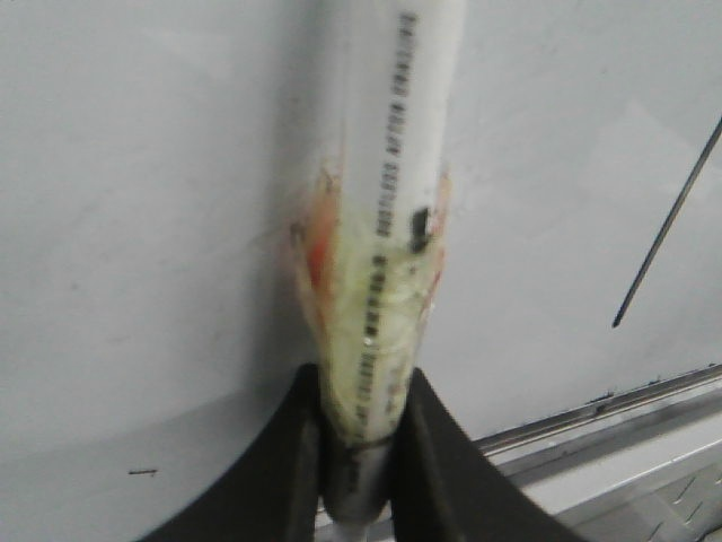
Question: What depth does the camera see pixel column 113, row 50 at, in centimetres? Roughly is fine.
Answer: 7 cm

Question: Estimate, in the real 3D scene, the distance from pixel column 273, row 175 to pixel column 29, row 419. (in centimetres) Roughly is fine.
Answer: 6 cm

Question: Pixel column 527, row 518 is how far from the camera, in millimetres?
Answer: 66 mm

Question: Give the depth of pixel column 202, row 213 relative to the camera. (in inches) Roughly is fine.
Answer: 3 in

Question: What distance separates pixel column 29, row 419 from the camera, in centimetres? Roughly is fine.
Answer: 9 cm

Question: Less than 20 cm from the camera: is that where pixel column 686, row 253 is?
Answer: yep

